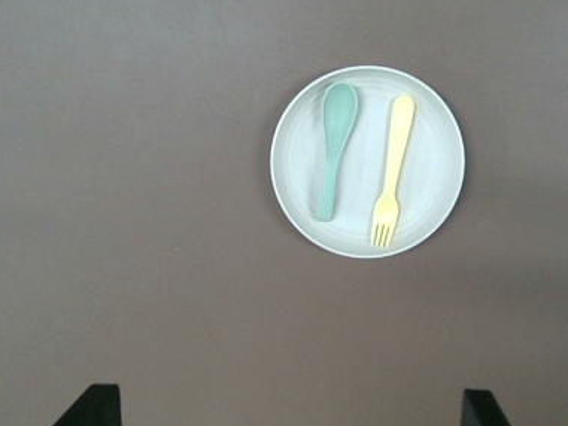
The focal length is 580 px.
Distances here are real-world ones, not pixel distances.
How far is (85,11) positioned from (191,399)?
451 mm

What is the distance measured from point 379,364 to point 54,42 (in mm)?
502

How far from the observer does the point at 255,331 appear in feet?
2.185

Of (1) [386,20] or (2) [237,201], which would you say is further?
(2) [237,201]

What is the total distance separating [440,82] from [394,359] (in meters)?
0.311

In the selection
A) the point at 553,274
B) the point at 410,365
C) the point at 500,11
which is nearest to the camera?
the point at 500,11

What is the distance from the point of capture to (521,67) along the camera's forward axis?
1.896 ft

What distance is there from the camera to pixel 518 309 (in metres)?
0.623

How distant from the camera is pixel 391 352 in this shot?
2.133ft

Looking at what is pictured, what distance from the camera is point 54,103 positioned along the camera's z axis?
646mm

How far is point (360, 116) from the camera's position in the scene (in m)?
0.606

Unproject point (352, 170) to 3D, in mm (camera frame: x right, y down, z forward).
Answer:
(74, -46, 617)

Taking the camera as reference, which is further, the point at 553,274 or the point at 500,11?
the point at 553,274

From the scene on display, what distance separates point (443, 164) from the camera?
1.972ft

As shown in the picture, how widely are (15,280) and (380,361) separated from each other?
0.430m

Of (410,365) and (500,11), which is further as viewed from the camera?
(410,365)

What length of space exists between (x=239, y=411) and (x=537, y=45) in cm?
52.5

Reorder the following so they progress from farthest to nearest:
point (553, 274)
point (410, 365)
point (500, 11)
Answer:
1. point (410, 365)
2. point (553, 274)
3. point (500, 11)

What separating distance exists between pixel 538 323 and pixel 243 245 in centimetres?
34.0

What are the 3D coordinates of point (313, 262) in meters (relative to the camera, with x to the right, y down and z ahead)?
(0.034, 0.055, 0.643)

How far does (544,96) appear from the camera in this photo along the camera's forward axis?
58.0 centimetres

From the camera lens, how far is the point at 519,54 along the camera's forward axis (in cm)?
57.6

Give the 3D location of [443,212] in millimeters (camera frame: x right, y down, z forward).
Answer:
(169, -1, 602)
